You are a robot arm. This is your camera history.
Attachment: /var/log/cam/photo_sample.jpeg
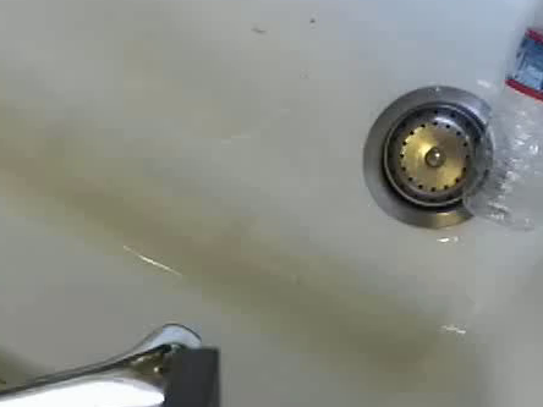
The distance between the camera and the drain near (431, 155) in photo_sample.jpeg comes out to seventy-one centimetres.
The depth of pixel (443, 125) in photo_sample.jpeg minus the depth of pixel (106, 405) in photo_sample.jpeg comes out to thirty-three centimetres.
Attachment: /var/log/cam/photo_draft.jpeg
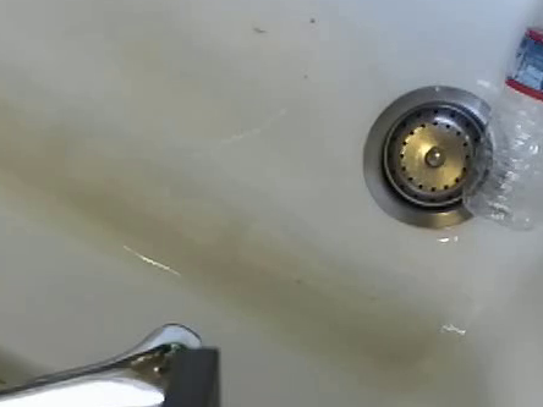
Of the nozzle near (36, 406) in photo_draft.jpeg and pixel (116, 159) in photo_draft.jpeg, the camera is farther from pixel (116, 159) in photo_draft.jpeg.
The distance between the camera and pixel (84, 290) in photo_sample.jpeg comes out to seventy centimetres.
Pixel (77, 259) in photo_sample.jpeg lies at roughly seventy-three centimetres from the camera.
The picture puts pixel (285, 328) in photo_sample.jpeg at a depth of seventy-six centimetres.
